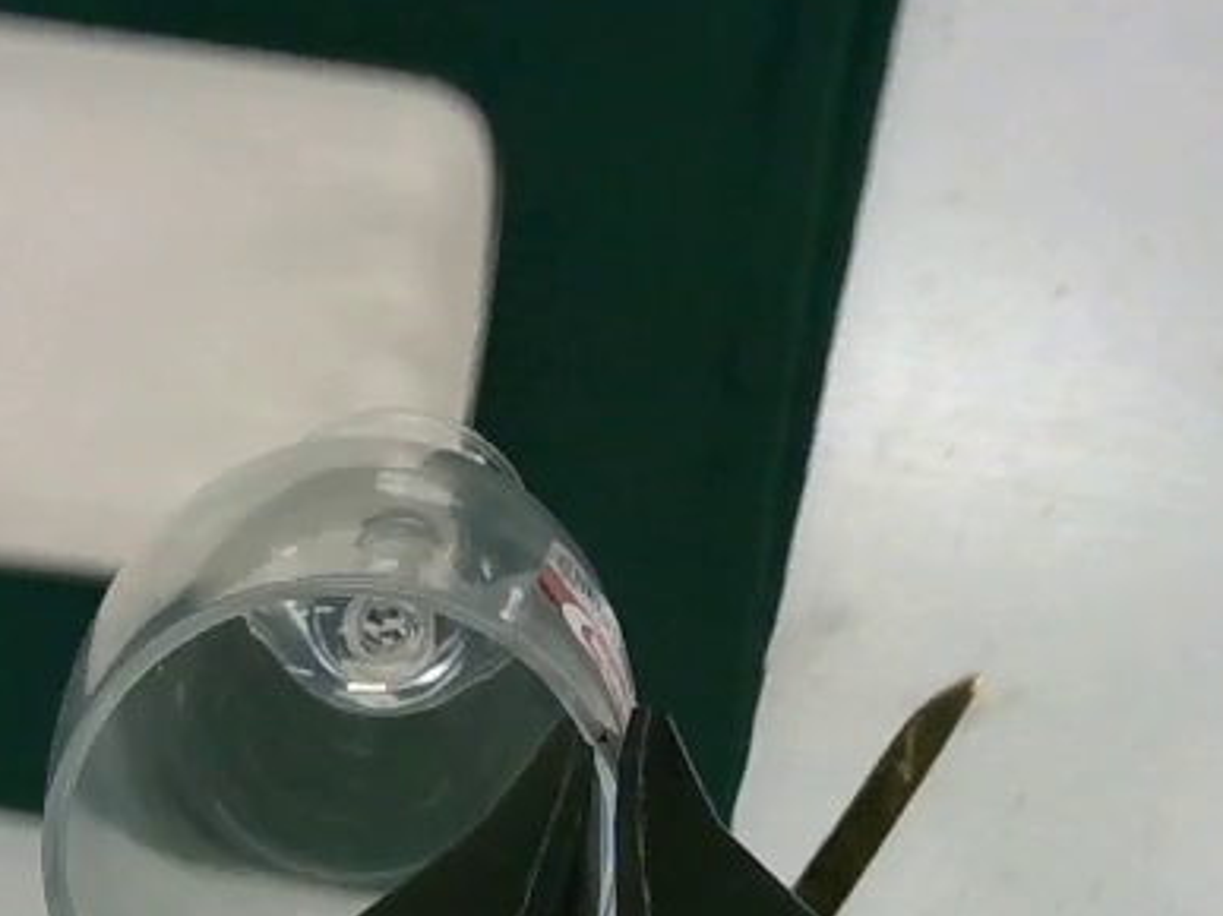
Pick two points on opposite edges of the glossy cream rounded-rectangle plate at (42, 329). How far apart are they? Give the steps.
Actual span ≈ 16.2 cm
Edge pixels: (14, 561), (80, 32)
Apparent span = sqrt((80 - 14)^2 + (561 - 32)^2) = 533 px
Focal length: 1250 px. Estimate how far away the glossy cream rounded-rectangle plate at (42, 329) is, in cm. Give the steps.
Depth = focal length * actual span / apparent span = 1250 * 16.2 / 533 = 38.0 cm
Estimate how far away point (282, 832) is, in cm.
18.6
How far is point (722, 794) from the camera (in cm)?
39.8
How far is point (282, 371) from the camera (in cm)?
38.3
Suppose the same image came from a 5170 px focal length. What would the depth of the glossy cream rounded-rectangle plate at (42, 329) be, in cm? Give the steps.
Depth = focal length * actual span / apparent span = 5170 * 16.2 / 533 = 157.1 cm
